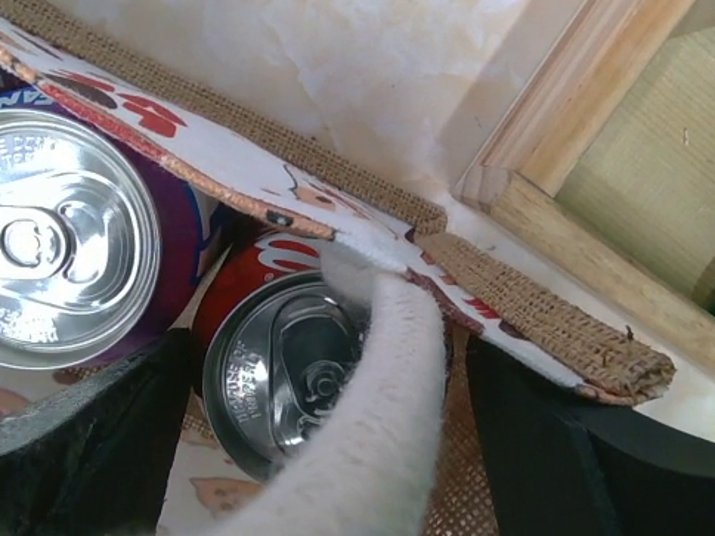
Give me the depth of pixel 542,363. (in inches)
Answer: Looks like 3.9 inches.
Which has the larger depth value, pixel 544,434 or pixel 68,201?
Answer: Pixel 68,201 is farther.
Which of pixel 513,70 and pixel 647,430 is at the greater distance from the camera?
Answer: The more distant is pixel 513,70.
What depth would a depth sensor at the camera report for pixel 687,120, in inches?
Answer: 9.3 inches from the camera.
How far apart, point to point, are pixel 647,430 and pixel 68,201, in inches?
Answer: Straight line: 4.3 inches.
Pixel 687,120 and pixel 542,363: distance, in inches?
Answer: Around 7.4 inches, point to point.
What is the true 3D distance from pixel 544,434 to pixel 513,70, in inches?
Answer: I'd say 6.9 inches.
